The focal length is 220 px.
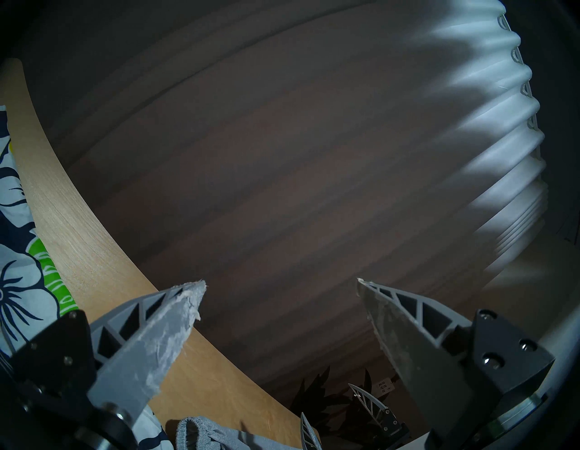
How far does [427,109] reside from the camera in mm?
858

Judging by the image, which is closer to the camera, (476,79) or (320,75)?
(320,75)

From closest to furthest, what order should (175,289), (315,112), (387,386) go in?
(175,289)
(315,112)
(387,386)

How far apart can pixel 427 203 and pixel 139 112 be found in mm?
1247

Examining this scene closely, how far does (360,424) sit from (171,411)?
1.21 metres

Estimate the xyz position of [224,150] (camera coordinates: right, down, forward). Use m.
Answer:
(-0.218, -0.257, 0.770)

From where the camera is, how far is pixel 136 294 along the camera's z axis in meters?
0.30

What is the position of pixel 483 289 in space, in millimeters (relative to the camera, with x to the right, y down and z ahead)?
(1446, 482, 1379)

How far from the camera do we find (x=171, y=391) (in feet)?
0.86

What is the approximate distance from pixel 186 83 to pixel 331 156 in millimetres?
572

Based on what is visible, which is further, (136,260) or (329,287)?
(329,287)

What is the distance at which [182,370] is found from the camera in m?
0.30

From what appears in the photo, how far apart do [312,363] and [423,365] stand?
1.41 metres

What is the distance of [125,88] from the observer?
0.62m

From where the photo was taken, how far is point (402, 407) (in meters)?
0.96

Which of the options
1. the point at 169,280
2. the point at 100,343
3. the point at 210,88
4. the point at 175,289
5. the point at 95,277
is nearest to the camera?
the point at 100,343

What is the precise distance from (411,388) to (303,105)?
84.9 centimetres

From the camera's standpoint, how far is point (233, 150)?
30.53 inches

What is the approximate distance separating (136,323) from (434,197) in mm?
1217

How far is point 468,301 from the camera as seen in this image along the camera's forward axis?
1.38 meters

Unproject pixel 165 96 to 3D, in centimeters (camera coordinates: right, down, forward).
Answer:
(-39.7, -42.1, 66.7)

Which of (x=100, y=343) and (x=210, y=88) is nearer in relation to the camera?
(x=100, y=343)

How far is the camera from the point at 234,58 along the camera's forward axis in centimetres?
67.0
